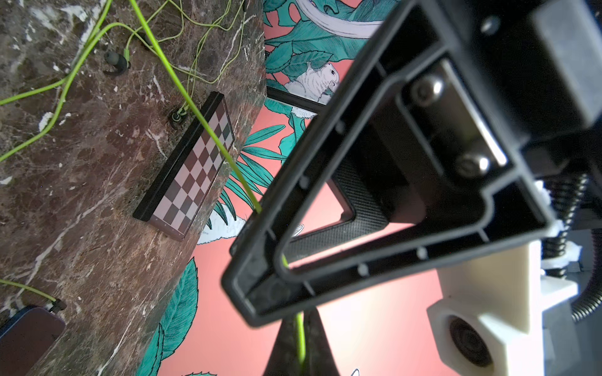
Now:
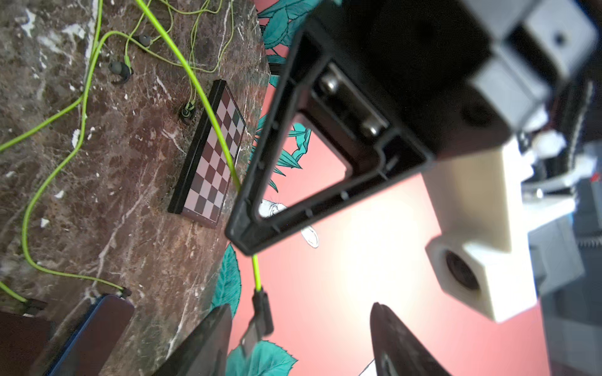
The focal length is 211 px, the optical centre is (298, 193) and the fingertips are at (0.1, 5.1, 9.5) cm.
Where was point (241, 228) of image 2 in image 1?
[252, 278]
